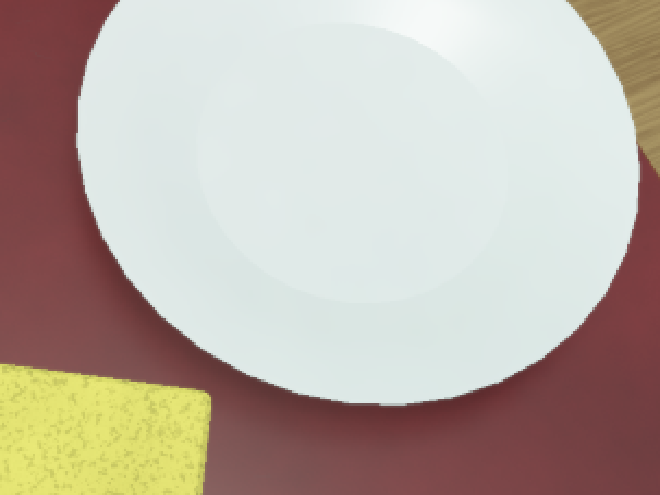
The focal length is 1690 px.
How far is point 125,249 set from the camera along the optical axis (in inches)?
22.10

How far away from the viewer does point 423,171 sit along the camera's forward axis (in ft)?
2.006

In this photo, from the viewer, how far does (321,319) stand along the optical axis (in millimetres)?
576

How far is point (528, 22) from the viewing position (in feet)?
2.074

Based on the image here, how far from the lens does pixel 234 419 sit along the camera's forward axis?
564 mm

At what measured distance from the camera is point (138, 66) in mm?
597
